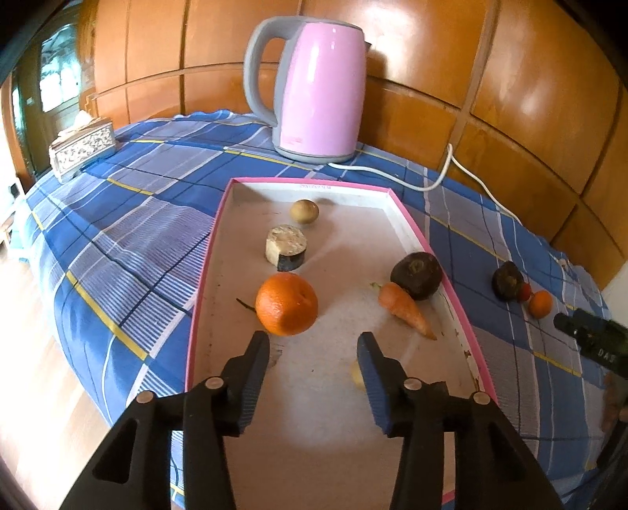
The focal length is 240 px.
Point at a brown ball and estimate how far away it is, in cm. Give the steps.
Position in the image: (303, 210)
Opposite edges: (291, 205), (317, 218)
Size in the image = √((317 − 291)² + (218 − 205)²) = 29 px
Physical size ≈ 2.8 cm
Distance = focal length × physical size ÷ size in the image = 240 × 2.8 ÷ 29 = 23.2 cm
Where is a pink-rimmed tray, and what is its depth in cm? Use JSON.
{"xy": [451, 290], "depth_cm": 17.4}
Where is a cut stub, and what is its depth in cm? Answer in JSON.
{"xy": [285, 247], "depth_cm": 18.5}
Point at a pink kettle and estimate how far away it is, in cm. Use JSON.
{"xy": [320, 90], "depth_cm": 26.6}
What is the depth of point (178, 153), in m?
0.350
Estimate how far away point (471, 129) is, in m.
0.352
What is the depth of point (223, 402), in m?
0.069
